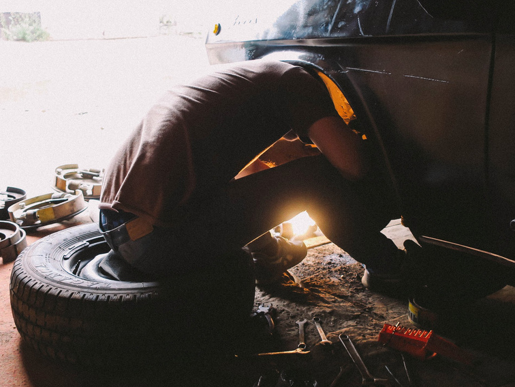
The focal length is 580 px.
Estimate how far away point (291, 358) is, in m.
1.484
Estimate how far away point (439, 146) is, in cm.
131.6
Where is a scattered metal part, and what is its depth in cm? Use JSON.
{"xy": [47, 209], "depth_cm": 234.9}
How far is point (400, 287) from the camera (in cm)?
174.9
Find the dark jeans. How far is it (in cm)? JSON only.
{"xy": [264, 213], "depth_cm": 151.1}
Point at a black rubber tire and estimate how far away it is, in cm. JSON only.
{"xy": [120, 304], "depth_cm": 136.3}
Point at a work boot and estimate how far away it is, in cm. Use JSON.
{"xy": [276, 259], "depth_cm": 185.6}
